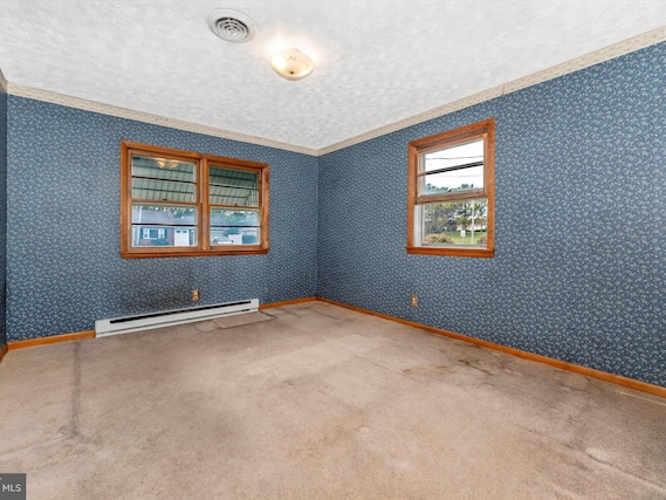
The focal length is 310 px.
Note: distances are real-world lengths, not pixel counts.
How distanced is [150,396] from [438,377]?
2138 millimetres

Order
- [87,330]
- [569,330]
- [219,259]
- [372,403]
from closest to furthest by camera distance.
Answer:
1. [372,403]
2. [569,330]
3. [87,330]
4. [219,259]

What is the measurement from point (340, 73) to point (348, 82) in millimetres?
198

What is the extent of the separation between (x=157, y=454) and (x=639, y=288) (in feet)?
11.0

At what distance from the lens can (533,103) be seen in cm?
287

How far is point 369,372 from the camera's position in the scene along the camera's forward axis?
8.38 feet

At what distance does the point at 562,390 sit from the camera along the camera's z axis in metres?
2.33

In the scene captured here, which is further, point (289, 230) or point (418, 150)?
point (289, 230)

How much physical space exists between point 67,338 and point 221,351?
5.80 feet

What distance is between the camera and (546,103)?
280 cm

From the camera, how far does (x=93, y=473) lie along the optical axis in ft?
4.53

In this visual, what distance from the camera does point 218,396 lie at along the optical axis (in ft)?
6.93

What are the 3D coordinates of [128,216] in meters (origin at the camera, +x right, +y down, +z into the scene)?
(-2.42, -0.40, 3.52)

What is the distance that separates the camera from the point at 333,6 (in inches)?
77.6

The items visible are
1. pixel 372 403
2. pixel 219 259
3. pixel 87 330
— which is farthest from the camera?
pixel 219 259

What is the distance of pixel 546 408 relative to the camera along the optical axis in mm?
2090

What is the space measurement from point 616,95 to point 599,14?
65cm

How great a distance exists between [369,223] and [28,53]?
379cm

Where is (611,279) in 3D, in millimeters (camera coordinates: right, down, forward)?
(2150, 226, 2499)

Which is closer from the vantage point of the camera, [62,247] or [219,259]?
[62,247]

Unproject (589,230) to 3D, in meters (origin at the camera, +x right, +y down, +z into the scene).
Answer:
(2.06, -0.16, 2.59)

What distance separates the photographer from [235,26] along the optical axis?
2126 millimetres

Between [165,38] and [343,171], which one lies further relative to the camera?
[343,171]
